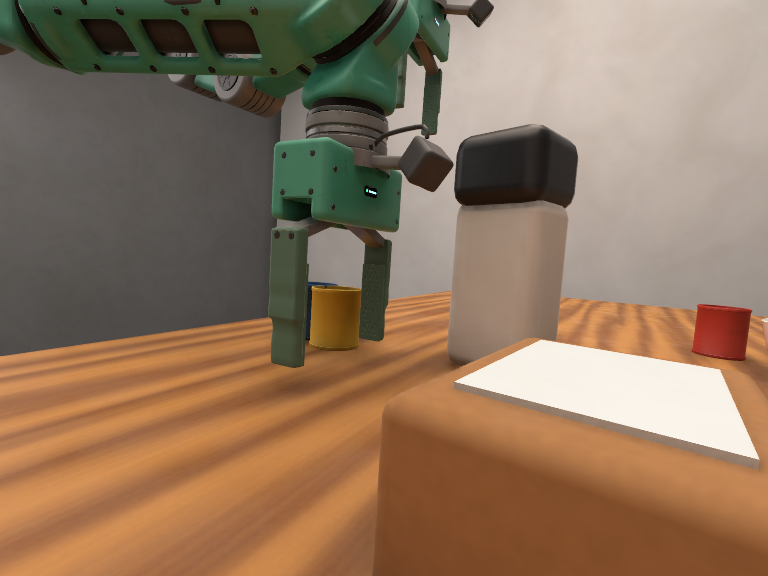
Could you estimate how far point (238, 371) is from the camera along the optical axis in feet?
1.027

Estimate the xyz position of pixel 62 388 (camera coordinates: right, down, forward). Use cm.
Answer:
(-20.3, 6.3, 25.6)

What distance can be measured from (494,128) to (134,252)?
6.074 feet

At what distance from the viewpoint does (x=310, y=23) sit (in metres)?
0.273

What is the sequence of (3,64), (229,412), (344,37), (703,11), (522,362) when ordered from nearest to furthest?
(522,362) < (229,412) < (344,37) < (3,64) < (703,11)

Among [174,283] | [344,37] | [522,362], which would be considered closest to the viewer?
[522,362]

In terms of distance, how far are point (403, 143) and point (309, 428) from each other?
220.2cm

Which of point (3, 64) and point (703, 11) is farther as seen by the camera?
point (703, 11)

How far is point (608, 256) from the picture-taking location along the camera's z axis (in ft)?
5.890

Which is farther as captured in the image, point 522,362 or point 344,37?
point 344,37

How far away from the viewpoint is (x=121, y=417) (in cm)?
22.0

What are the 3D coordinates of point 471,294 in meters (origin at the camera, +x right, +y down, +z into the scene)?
(0.075, 0.006, 0.345)

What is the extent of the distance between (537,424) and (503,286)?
241 mm

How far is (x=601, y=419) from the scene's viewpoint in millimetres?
93

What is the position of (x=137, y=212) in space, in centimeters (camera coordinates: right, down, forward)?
(-118.0, -36.1, 193.9)

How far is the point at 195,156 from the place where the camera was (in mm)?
2182

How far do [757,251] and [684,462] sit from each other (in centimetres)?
203.2

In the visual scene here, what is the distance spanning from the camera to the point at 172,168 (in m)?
2.074

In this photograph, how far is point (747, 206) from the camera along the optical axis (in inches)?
61.74

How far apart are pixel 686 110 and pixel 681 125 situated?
0.195 ft

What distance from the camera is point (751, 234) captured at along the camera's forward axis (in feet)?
5.138

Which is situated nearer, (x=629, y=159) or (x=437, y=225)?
(x=629, y=159)

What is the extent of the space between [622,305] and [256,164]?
87.37 inches
